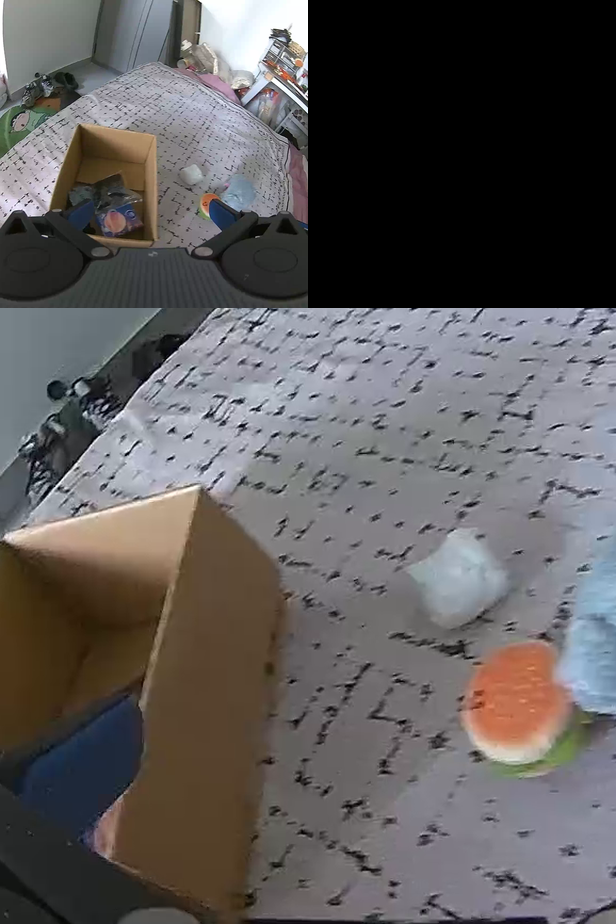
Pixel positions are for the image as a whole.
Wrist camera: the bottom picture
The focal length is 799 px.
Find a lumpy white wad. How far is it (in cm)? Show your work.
Location: (459, 579)
Opposite edges: (421, 609), (493, 553)
Apparent size = sqrt((493 - 421)**2 + (609 - 553)**2) = 91 px
Real size ~ 4.3 cm
Distance from the camera = focal length * real size / apparent size = 799 * 4.3 / 91 = 37.8 cm
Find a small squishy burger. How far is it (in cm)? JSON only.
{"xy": [521, 707], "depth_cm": 30.1}
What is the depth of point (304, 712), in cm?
38.6
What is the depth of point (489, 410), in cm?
47.6
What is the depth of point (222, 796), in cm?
32.2
